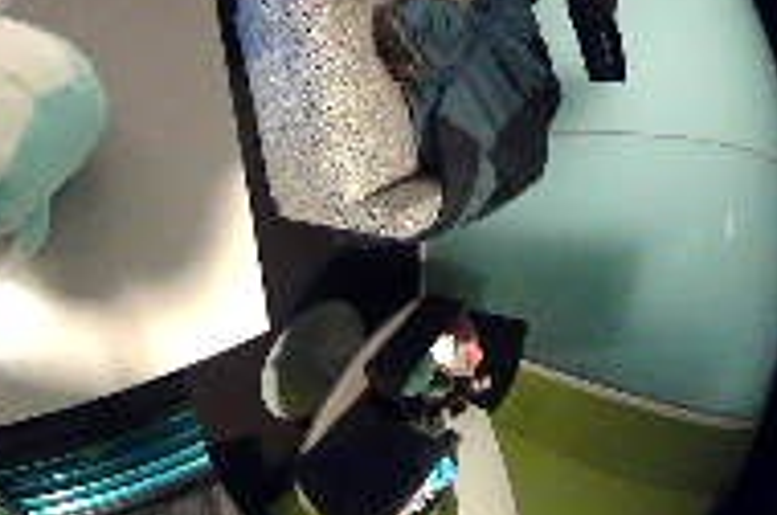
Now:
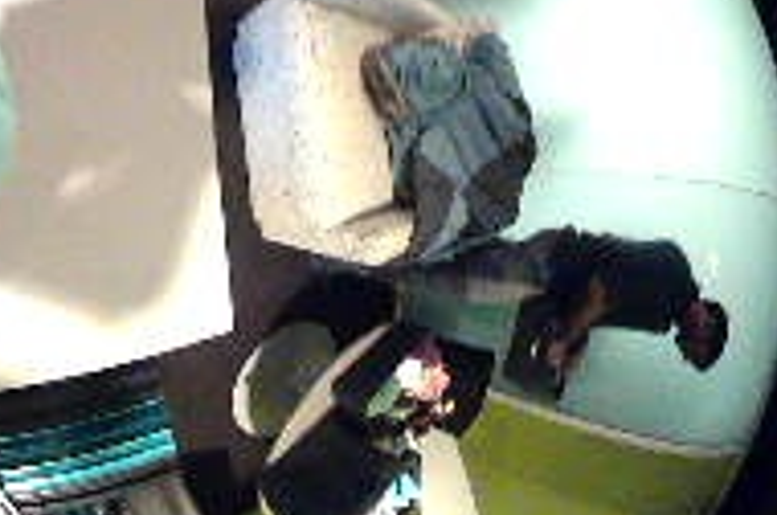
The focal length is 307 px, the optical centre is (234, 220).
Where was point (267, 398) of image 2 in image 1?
[298, 382]
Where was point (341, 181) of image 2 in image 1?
[363, 152]
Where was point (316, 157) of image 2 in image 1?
[336, 128]
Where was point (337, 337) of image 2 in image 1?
[365, 315]
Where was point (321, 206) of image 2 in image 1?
[345, 180]
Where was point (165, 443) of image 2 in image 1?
[199, 456]
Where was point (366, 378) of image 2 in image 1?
[399, 358]
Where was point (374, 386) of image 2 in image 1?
[408, 365]
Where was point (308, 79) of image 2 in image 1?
[320, 46]
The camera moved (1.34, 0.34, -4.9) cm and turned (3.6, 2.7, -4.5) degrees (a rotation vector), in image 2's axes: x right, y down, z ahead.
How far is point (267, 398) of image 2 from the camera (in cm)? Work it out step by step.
Same point in image 1: (298, 382)
Lens distortion: too large to triangulate
Depth by eye ≈ 132.1 cm
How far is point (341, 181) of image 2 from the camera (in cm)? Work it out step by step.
Same point in image 1: (363, 152)
Lens distortion: small
Corrected for the turn = (363, 152) rotated by (-3.6, -2.7, 4.5) degrees = (349, 182)
Disparity in x = 349 − 341 = 8 px, too small to triangulate
Depth by eye ≈ 82.7 cm
